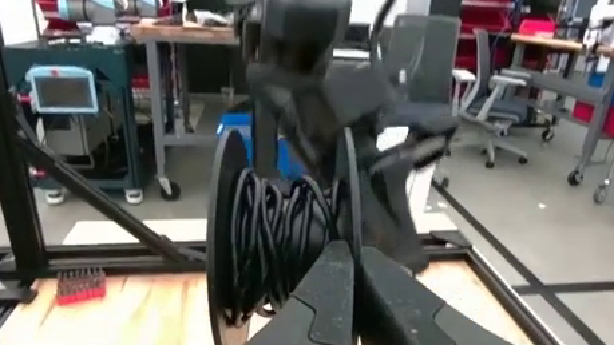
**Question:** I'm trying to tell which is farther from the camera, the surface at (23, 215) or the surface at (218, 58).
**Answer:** The farther one is the surface at (218, 58).

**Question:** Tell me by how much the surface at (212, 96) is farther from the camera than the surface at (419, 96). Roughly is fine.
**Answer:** 0.6 m, approximately.

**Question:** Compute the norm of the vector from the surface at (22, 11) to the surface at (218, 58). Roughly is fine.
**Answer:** Somewhere around 1.8 m.

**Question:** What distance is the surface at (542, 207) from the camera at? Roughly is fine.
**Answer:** The surface at (542, 207) sits about 2.7 m away.

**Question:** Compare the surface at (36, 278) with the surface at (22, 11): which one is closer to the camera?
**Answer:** Closer: the surface at (36, 278)

